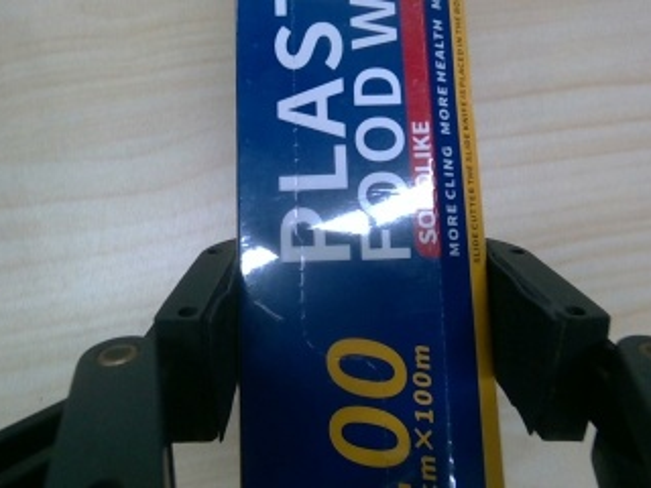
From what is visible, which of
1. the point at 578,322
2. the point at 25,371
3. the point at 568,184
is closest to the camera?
the point at 578,322

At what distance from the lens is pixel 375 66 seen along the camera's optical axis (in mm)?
85

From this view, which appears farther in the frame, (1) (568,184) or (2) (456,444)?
(1) (568,184)

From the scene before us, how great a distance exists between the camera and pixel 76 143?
0.434 ft

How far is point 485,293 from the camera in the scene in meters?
0.081

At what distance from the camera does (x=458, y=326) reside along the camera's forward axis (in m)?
0.078

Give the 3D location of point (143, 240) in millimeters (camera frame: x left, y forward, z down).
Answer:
(55, 132, -1)

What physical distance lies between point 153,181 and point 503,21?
132 millimetres

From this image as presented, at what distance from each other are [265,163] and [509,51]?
11.7cm

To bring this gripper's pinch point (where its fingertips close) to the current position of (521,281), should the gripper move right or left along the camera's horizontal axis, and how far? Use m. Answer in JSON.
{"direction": "right", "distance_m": 0.025}

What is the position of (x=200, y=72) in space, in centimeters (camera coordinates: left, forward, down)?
(4.0, 14.0, -5.5)

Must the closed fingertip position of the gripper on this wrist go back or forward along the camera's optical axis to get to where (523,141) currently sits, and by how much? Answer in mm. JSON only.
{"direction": "forward", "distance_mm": 39}

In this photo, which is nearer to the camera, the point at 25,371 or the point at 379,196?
the point at 379,196

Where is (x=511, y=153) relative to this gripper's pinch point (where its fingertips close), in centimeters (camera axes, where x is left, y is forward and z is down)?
(-5.5, 3.8, -3.7)

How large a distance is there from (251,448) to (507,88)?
0.462 ft

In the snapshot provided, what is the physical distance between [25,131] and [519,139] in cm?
15.9

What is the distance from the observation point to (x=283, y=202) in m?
0.081

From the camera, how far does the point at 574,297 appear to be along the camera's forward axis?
0.233 ft

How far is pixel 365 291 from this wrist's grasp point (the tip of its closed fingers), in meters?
0.035

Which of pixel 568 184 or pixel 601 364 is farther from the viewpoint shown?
pixel 568 184

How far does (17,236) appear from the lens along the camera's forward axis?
0.127 m

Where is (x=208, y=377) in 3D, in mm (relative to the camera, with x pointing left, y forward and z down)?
(18, 68, 21)

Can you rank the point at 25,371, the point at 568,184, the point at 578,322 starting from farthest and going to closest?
the point at 568,184 > the point at 25,371 > the point at 578,322

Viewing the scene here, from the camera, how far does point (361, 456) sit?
7.3 centimetres

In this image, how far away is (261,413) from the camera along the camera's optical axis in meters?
0.076

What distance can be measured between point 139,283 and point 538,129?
0.141 m
